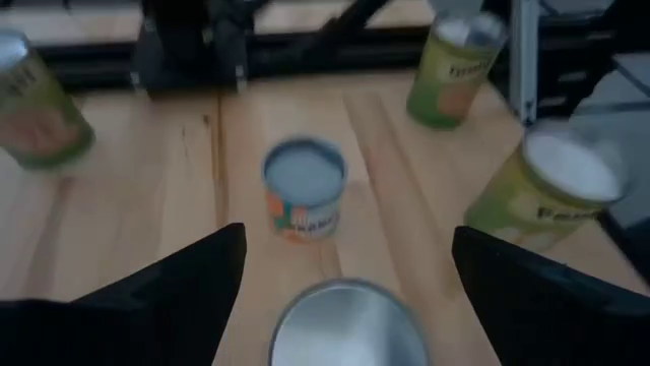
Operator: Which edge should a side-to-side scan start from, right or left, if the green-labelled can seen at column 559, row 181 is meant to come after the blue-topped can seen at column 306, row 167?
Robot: left
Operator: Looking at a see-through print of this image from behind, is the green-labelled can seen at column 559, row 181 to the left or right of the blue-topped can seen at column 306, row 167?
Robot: left
